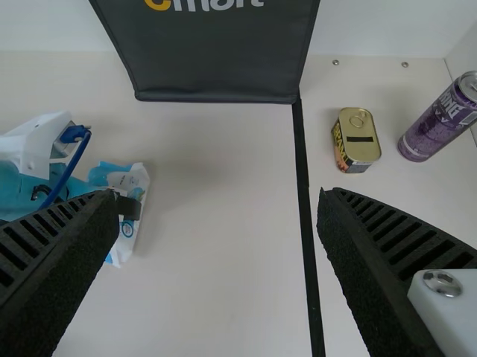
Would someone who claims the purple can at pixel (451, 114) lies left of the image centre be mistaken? yes
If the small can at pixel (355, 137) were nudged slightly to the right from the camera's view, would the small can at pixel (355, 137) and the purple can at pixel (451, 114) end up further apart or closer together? closer together
